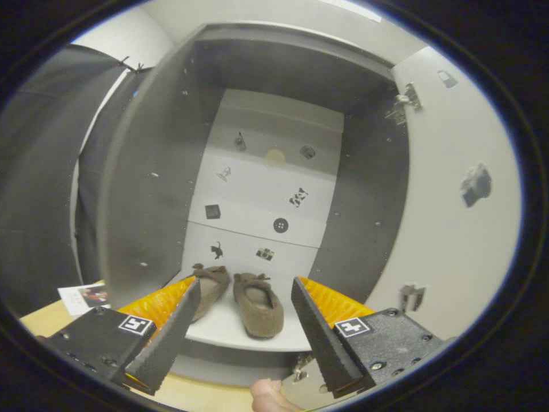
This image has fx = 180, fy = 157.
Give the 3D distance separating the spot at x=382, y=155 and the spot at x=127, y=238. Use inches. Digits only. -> 16.9
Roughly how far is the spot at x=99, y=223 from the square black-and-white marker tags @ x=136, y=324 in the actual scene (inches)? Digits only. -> 5.9
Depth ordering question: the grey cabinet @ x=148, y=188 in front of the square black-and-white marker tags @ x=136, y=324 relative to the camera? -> no
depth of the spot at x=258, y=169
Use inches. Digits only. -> 17.8
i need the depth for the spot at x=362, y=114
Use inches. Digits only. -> 14.3
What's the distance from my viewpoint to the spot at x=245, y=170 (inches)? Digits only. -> 17.6
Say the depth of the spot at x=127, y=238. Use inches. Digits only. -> 7.1
